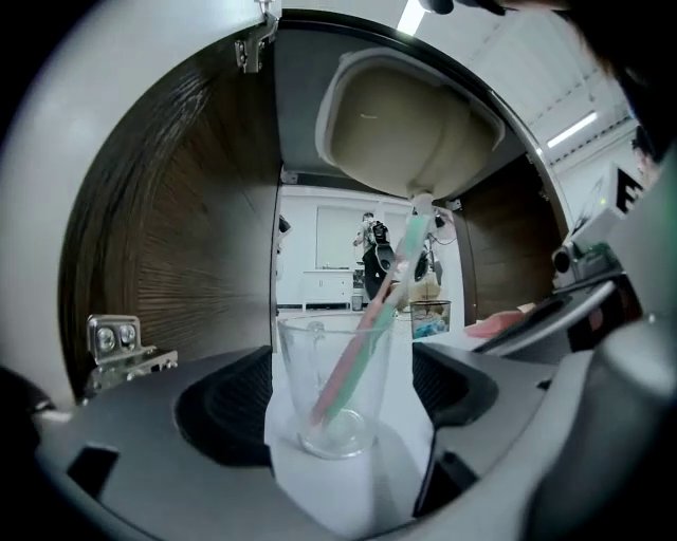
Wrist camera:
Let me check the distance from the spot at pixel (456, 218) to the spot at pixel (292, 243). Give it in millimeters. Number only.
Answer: 3464
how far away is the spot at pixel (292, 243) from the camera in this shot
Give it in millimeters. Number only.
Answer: 3643
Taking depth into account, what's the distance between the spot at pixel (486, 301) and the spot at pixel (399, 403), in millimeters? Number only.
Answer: 620
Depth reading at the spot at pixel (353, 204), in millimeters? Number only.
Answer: 4171
